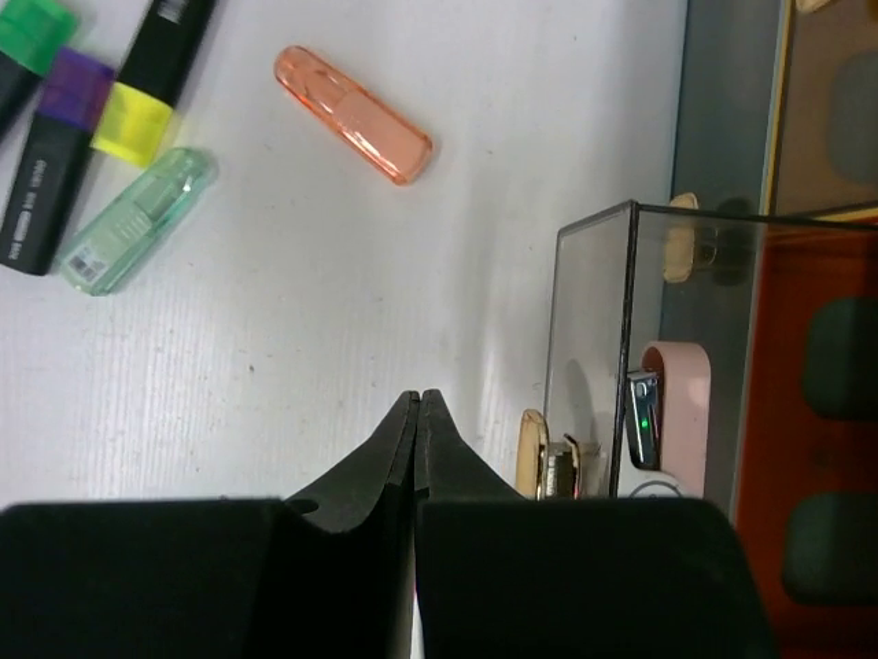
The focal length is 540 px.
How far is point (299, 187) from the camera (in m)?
0.269
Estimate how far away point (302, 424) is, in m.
0.280
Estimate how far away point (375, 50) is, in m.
0.265
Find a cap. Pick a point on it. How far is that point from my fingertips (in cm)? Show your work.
Where the fingertips would meet: pixel (422, 403), depth ≈ 14.9 cm
Cap: pixel (80, 81), depth ≈ 24.5 cm
Forward = object depth - fingertip depth = 24.5 - 14.9 = 9.6 cm
Right of the fingertips ≈ -16.0 cm
Down from the fingertips ≈ -13.4 cm
Straight-line distance = √(forward² + right² + down²) = √(9.6² + (-16.0)² + (-13.4)²) = 23.0 cm
